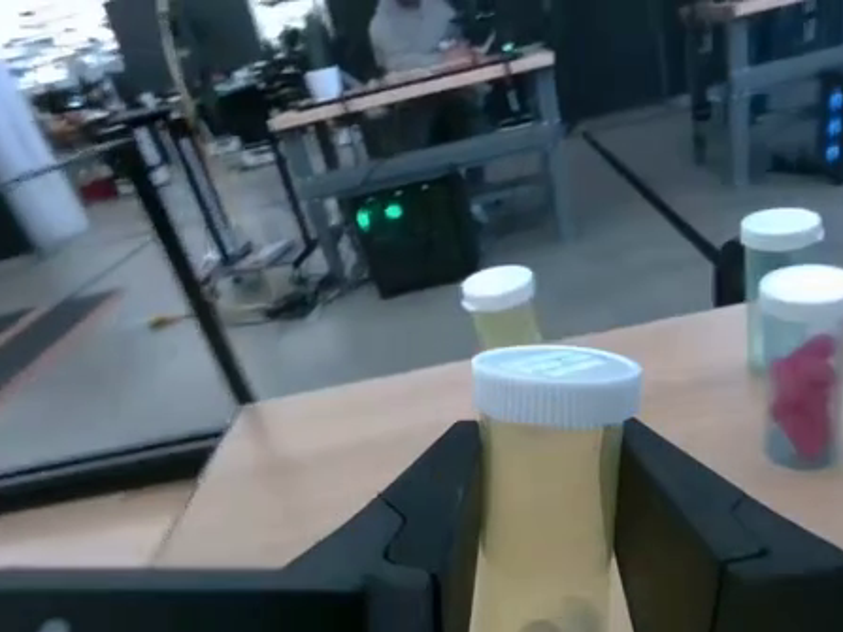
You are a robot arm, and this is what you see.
Ranking the objects by how close they appear to the image's bottom edge, closest first, does the yellowish bottle at pixel column 557, row 393 rank above the yellow-green medicine bottle at pixel column 498, row 289? Answer: Yes.
In a depth image where larger numbers mean farther from the camera, which would have the larger value, the yellowish bottle at pixel column 557, row 393 or the yellow-green medicine bottle at pixel column 498, row 289? Answer: The yellow-green medicine bottle.
